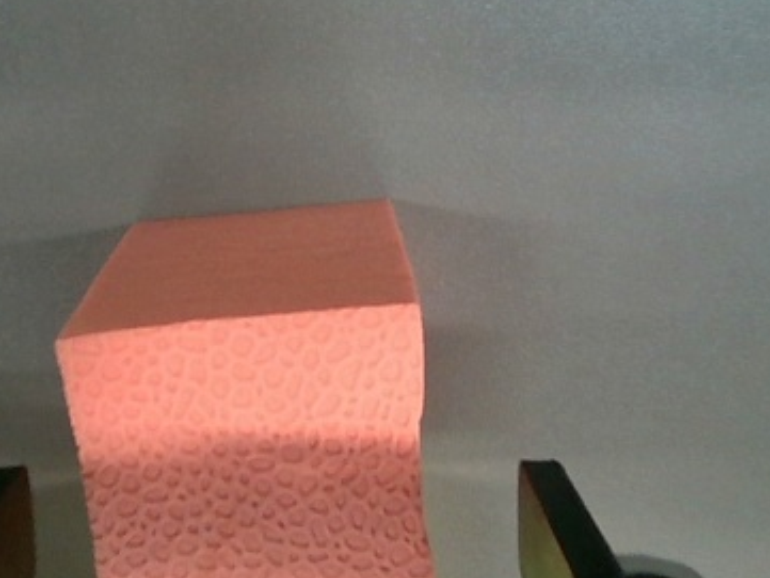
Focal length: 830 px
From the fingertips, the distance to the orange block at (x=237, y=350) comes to 1.8 in.
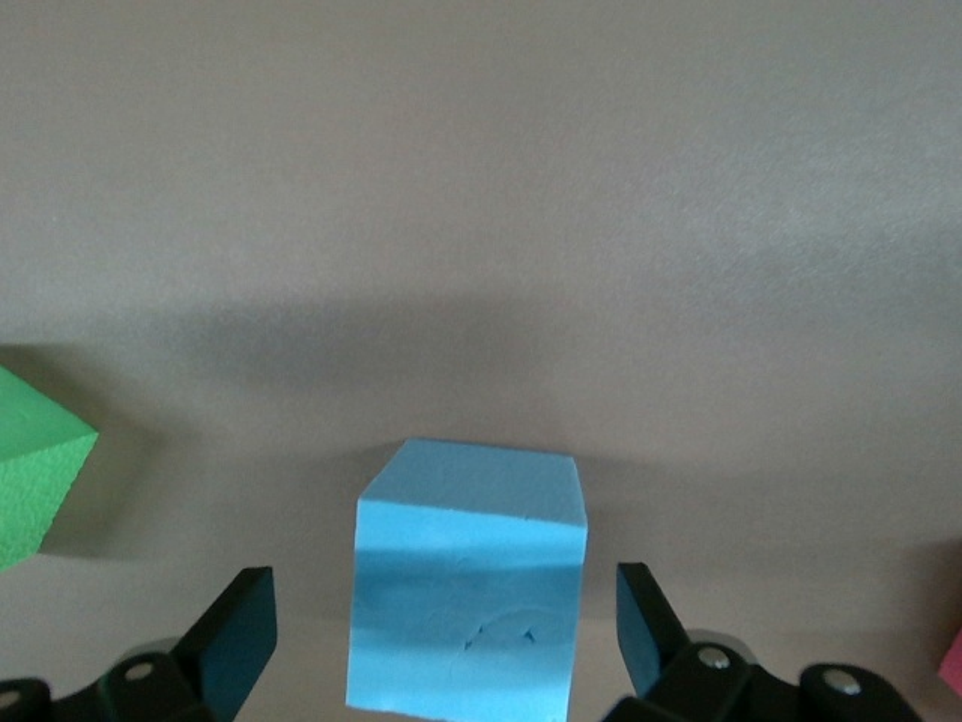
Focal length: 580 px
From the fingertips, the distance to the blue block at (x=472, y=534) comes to 1.1 in.
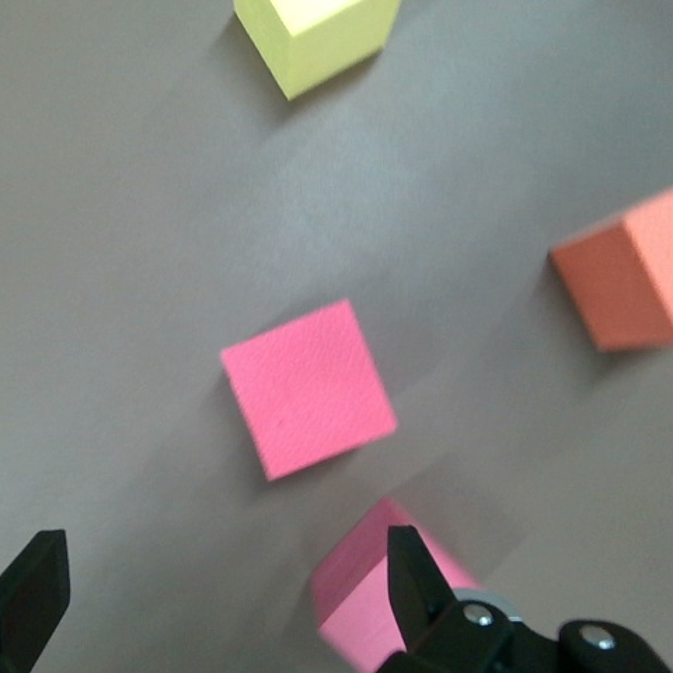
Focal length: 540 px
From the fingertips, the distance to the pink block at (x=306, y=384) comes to 3.5 in.
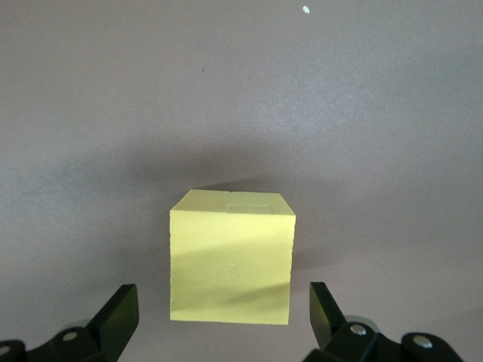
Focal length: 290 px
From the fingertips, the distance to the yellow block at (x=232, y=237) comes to 1.5 in.
